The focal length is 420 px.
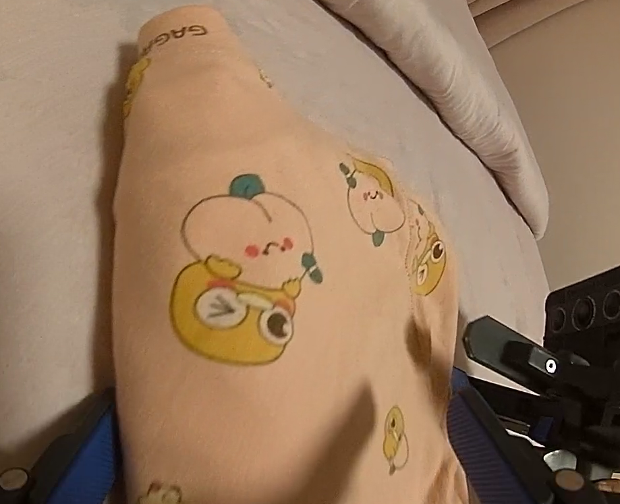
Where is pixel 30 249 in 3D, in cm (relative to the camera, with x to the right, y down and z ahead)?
(-6.7, -0.2, 8.4)

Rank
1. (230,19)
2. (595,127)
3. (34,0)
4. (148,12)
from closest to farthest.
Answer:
(34,0) → (148,12) → (230,19) → (595,127)

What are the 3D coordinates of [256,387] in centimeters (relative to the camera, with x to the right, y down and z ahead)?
(-1.1, 2.9, 8.5)

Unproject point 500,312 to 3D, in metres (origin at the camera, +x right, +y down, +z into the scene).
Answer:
(0.201, 0.060, 0.402)

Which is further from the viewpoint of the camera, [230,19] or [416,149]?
[416,149]

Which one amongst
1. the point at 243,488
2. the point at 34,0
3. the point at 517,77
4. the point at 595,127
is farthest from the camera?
the point at 517,77

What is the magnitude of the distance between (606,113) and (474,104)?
0.96m

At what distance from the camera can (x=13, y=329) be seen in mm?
76

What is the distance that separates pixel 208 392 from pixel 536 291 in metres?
0.68

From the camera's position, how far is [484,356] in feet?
0.51

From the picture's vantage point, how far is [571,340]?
22.2 centimetres

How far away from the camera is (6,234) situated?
8.0 centimetres

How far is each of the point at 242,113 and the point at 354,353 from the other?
2.87 inches

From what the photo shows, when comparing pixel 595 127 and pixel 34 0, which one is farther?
pixel 595 127

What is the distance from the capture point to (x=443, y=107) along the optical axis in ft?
1.46

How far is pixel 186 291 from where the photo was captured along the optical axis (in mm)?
86

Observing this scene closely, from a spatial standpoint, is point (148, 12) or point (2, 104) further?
point (148, 12)

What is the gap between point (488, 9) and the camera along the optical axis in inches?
44.62

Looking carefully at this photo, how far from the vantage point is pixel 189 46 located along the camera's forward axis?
0.353ft

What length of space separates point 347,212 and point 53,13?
127mm

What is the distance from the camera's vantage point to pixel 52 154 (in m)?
0.10

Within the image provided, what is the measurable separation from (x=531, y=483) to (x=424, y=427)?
0.278 ft

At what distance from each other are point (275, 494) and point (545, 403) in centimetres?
12.9
